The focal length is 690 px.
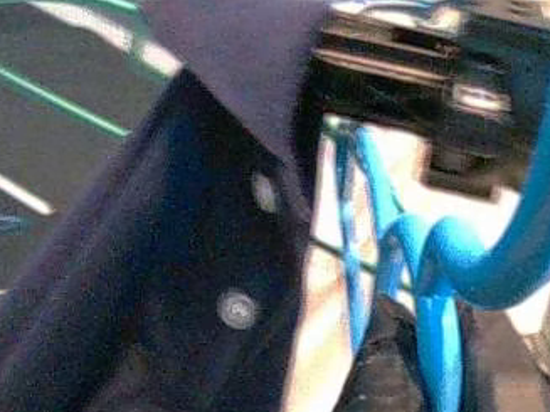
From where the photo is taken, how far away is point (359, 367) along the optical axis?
7.6 centimetres

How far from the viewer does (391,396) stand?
2.78 inches

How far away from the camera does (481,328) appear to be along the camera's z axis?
76 mm

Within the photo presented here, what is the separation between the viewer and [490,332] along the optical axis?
0.248ft

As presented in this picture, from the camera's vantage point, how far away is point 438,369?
7.3 centimetres
